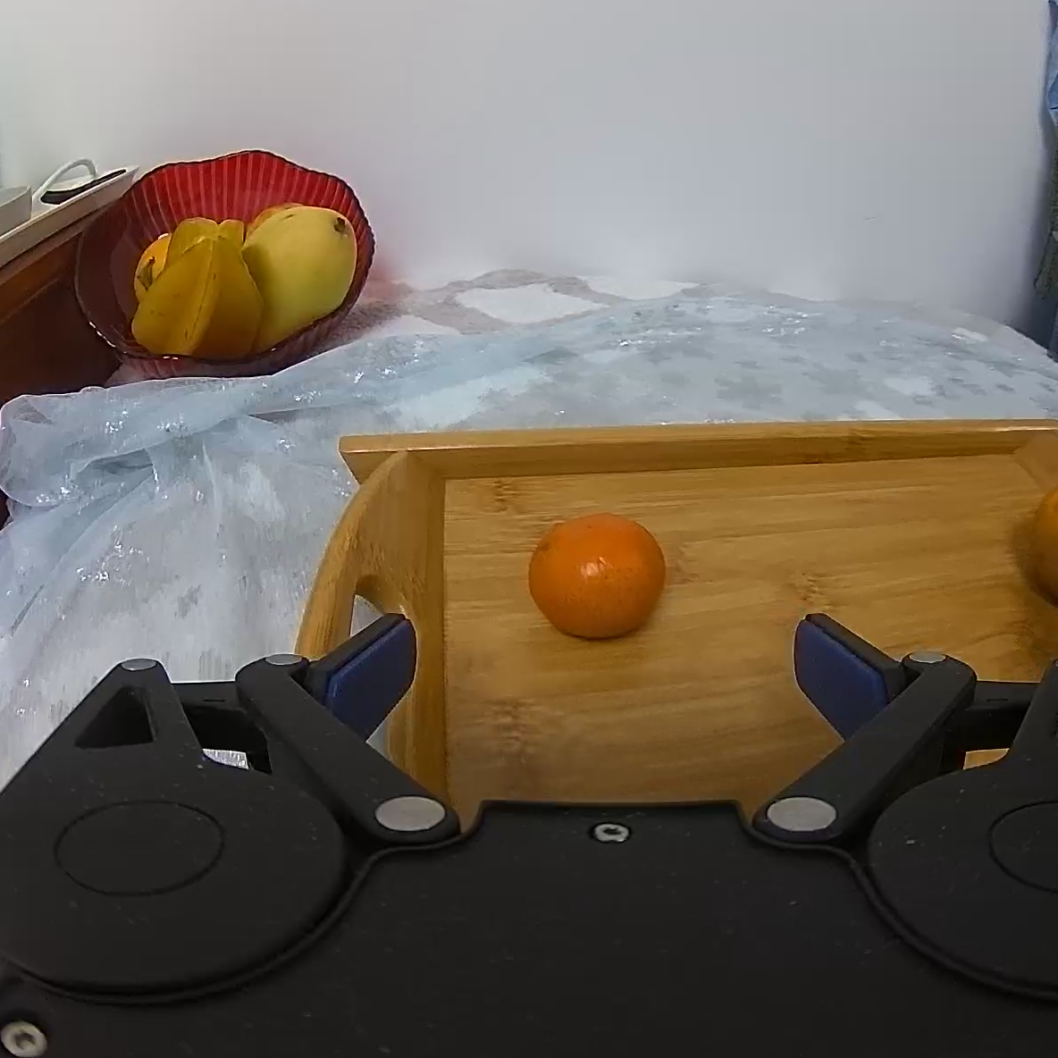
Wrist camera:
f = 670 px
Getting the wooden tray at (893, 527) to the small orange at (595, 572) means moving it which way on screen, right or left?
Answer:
left
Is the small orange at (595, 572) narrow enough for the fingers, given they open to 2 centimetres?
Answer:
no
